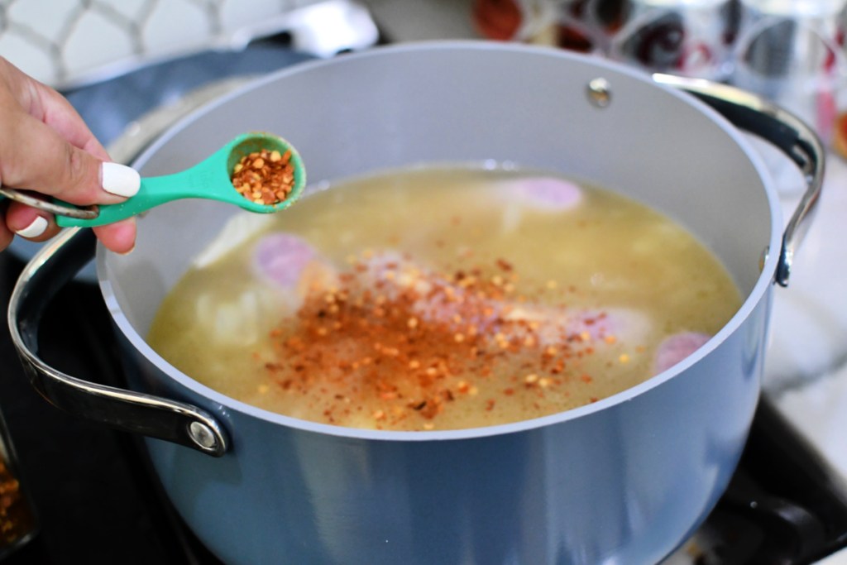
1. What's the spatial distance between the pot's left handle seen at [83, 390] and the teal measuring spoon seen at [200, 183]? [centimeters] Digits only.
10.0
2. Camera distance of the teal measuring spoon? [centimeters] Digits only.
55.6
3. Estimate depth: the pot's left handle seen at [83, 390]. [centimeters] Digits only.
50.0
4. Does the camera see the surface at [343, 363] from a shorter distance than the pot rim?
No.
5. Compute the depth of the surface at [575, 244] in camera coordinates. [centimeters] Digits only.
70.0
6. The pot rim seen at [483, 431] and the surface at [390, 193]: distance? [centimeters] Digits only.
29.1
7. Give the depth of the surface at [390, 193] relative to the camera. [centimeters] Digits only.
74.2
